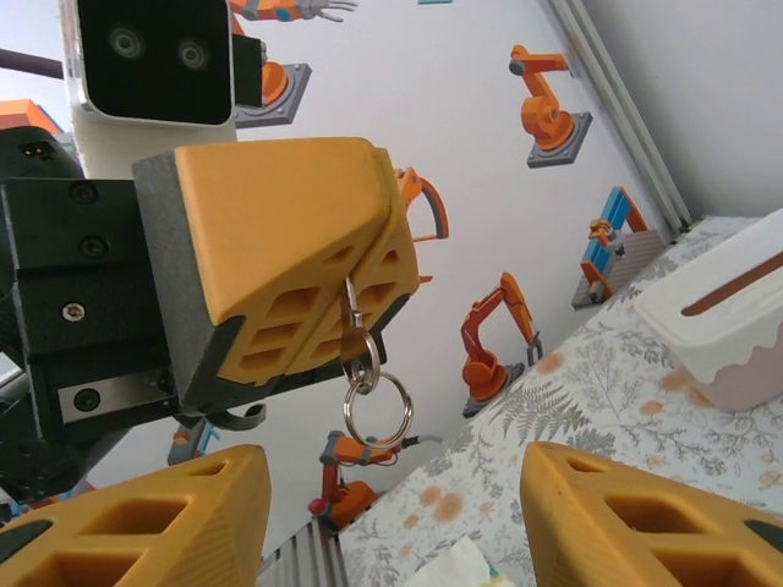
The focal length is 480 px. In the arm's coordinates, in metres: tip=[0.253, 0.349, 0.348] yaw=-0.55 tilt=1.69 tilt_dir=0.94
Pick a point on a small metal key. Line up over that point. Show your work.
Small metal key: pixel (355, 328)
Spot straight below the gripper: (395, 468)
Error right in the image: about 0.007 m (as if seen from straight overhead; perspective puts the point's pixel left of the landing spot)
Error up in the image: about 0.014 m
Image right, in the arm's axes = (cos(yaw), sin(yaw)) = (cos(-0.55), sin(-0.55)) = (0.853, -0.523)
Image up, in the arm's axes = (-sin(yaw), cos(yaw)) = (0.523, 0.853)
Move = error right * image right + error up * image up = 0.007 * (0.853, -0.523) + 0.014 * (0.523, 0.853) = (0.013, 0.008) m
Target = tip + move = (0.253, 0.349) + (0.013, 0.008) = (0.266, 0.357) m
Distance to move = sqrt(0.013^2 + 0.008^2) = 0.015 m
Already lined up (within 0.02 m)? 0.015 < 0.02, so yes
